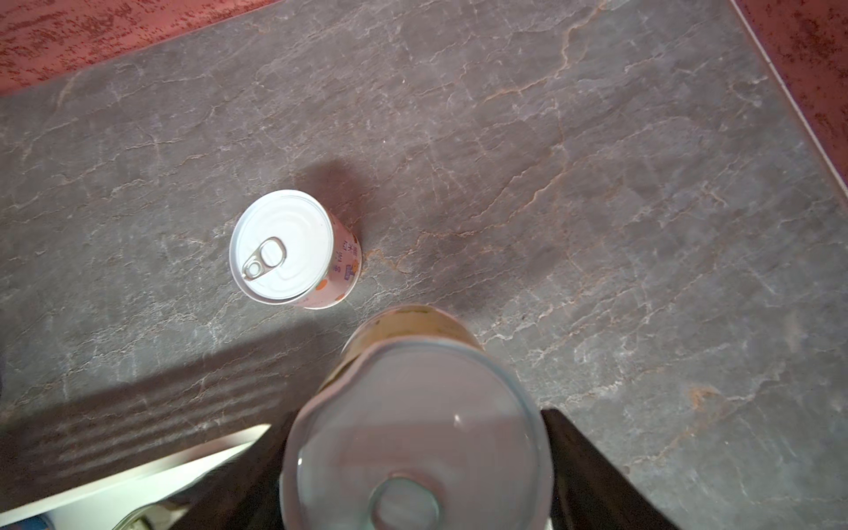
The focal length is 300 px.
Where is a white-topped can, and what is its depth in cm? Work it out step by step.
Pixel: (296, 255)
Opposite edges: (290, 304), (302, 192)
Apparent size = sqrt((302 - 290)^2 + (304 - 192)^2) = 113 px
Actual size ≈ 7.2 cm
Distance = focal length * actual size / apparent size = 300 * 7.2 / 113 = 19.1 cm
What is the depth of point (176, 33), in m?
0.346
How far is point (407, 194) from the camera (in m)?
0.266
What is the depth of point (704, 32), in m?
0.261
